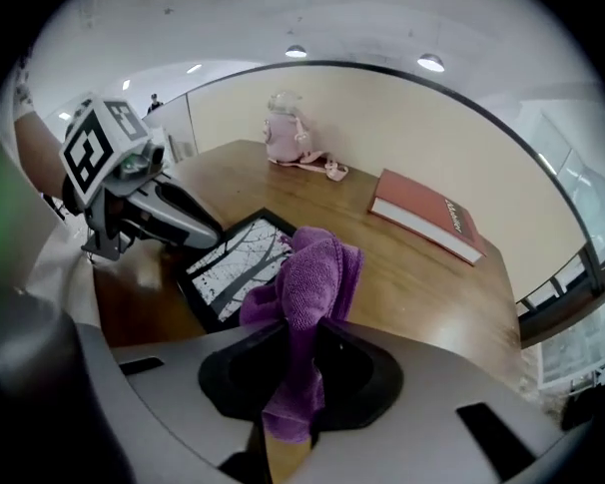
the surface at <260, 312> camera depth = 0.11 metres
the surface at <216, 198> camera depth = 0.26 metres
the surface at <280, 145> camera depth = 0.33 metres
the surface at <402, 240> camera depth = 0.22 metres
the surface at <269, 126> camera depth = 0.30 metres
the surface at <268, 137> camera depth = 0.32 metres
